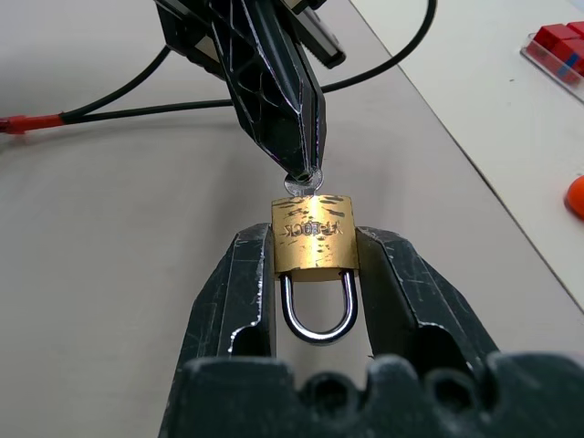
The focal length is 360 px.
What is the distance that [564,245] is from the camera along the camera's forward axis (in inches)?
8.91

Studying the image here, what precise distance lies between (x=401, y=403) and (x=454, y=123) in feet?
0.915

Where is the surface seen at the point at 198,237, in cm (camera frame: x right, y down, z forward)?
(-5.1, 1.1, 20.4)

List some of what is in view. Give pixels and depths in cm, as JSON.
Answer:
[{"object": "key", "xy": [304, 185], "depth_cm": 11.9}, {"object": "brass padlock", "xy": [311, 243], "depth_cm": 10.0}]

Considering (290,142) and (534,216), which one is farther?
(534,216)

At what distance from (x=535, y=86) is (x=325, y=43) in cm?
28.8

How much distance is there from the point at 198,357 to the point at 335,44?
0.152 metres

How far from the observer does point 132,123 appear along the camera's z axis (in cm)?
24.9

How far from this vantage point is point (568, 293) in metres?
0.208

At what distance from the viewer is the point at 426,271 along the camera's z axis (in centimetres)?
7.3

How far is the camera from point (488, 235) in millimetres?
225

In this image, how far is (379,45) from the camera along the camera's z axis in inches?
13.17

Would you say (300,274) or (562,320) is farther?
(562,320)

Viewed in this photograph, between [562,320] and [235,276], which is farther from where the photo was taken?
[562,320]

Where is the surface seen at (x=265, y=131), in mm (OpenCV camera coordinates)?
(-7, -28, 117)

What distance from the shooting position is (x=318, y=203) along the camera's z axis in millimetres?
106

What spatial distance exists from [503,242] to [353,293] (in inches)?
6.72

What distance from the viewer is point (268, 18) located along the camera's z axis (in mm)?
115
